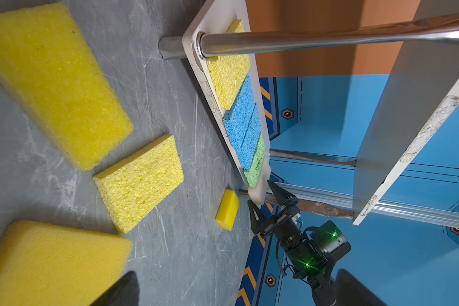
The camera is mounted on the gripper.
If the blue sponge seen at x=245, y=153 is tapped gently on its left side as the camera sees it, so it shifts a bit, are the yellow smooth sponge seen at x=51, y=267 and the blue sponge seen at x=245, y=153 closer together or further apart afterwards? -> Further apart
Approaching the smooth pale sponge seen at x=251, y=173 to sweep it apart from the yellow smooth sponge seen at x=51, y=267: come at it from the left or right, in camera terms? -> Left
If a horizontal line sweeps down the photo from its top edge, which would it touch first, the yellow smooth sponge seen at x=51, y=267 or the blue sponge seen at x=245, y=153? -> The blue sponge
